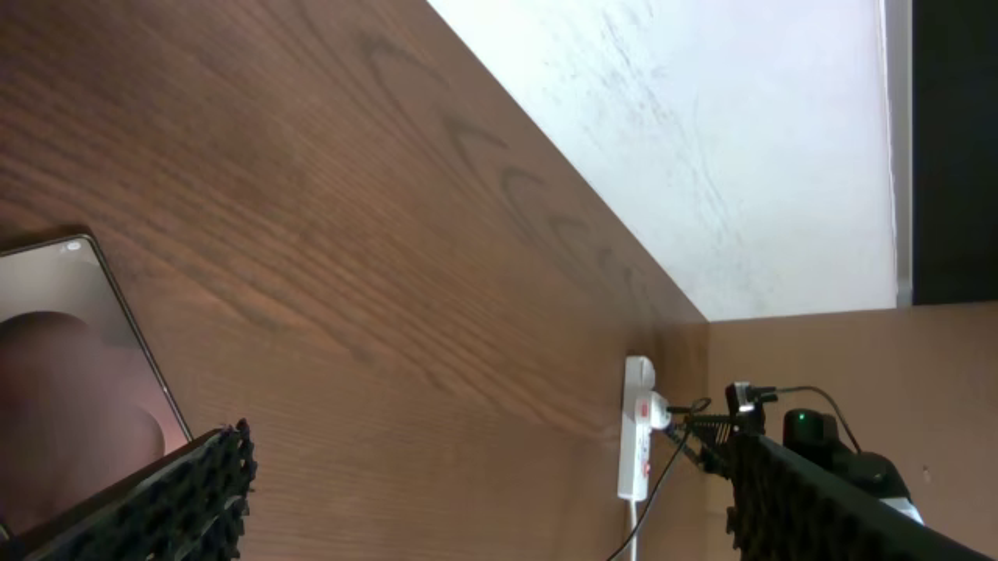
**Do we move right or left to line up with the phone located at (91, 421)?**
left

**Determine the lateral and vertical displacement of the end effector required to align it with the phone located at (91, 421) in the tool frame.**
It's 203mm left and 99mm down.

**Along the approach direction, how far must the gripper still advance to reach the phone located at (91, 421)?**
I'd say 121mm.

